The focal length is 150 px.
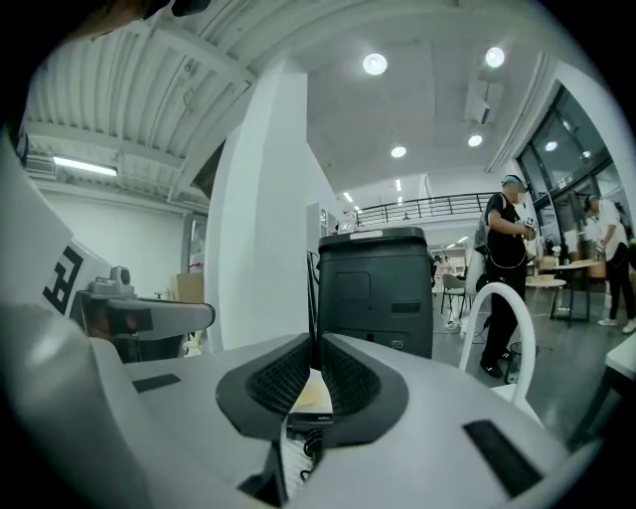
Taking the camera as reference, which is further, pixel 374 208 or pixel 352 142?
pixel 374 208

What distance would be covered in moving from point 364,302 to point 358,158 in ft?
19.039

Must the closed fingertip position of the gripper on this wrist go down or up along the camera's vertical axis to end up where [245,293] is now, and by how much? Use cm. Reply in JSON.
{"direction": "down", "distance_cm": 4.3}

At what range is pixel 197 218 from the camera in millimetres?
1586

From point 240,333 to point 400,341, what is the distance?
1.949 feet

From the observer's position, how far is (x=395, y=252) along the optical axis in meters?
0.576

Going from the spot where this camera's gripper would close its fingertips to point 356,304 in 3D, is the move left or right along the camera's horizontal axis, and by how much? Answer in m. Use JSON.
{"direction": "right", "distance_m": 0.171}

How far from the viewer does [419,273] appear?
0.532 meters

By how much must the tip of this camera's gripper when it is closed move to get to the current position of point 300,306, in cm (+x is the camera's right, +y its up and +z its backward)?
(-5.5, -12.1, -39.8)

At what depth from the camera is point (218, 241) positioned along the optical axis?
109.6 cm

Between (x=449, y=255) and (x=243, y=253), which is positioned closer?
(x=243, y=253)

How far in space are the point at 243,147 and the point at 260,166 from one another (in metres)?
0.205

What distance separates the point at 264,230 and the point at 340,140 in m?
5.254

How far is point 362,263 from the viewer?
24.65 inches

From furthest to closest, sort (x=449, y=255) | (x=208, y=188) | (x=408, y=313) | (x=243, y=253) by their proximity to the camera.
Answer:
(x=449, y=255), (x=208, y=188), (x=408, y=313), (x=243, y=253)

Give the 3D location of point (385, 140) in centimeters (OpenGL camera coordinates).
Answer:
(219.5, 382.2, -394.9)

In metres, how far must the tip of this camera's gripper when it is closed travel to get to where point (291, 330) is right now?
0.400

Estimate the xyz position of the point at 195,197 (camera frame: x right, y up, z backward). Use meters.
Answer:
(-2.259, 1.094, -2.185)

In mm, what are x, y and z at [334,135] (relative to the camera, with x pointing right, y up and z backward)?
(499, 3758, -3881)

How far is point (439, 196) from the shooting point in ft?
14.946

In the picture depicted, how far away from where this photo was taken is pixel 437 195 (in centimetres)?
459.7

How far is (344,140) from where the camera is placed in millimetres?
4078

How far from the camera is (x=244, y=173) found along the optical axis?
420 millimetres

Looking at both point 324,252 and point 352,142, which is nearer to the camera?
point 324,252

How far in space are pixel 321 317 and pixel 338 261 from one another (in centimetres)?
28.1

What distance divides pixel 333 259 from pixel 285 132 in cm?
57.9

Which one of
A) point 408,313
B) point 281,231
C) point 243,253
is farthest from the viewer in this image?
point 408,313
